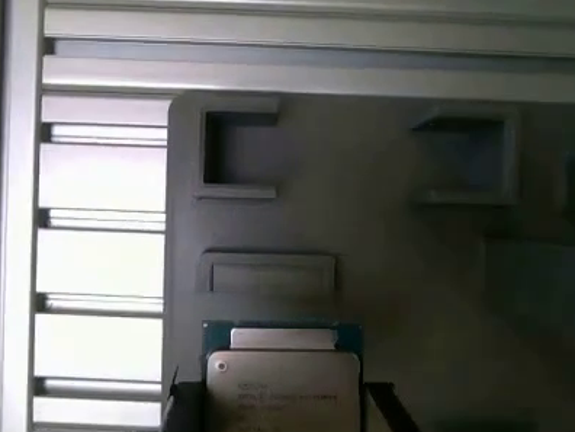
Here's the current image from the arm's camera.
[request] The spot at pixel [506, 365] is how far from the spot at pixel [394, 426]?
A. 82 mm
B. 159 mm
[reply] B. 159 mm
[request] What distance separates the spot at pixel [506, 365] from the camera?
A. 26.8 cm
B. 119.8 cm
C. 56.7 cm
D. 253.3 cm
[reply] A. 26.8 cm
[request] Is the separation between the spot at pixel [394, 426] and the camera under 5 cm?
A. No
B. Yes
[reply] A. No
